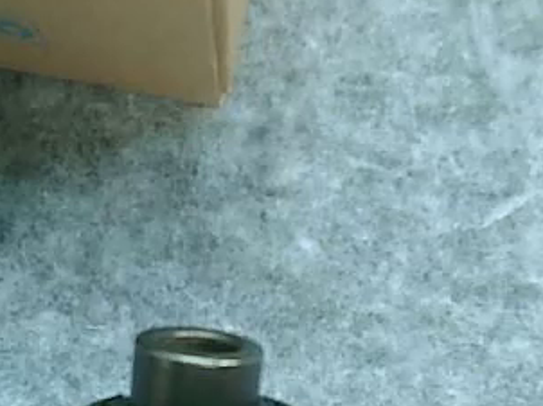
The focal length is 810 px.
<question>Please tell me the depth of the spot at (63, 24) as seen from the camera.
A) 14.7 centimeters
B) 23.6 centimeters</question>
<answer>A</answer>
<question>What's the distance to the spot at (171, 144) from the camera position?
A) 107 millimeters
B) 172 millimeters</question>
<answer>B</answer>
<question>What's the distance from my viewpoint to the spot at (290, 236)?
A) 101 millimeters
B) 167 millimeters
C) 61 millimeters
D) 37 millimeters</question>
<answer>B</answer>
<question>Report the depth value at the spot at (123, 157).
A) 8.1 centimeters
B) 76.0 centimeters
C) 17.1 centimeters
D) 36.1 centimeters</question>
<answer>C</answer>
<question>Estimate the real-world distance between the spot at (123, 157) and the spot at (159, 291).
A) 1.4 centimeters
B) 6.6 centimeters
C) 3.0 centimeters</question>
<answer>C</answer>
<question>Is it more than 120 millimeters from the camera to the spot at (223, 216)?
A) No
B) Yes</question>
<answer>B</answer>
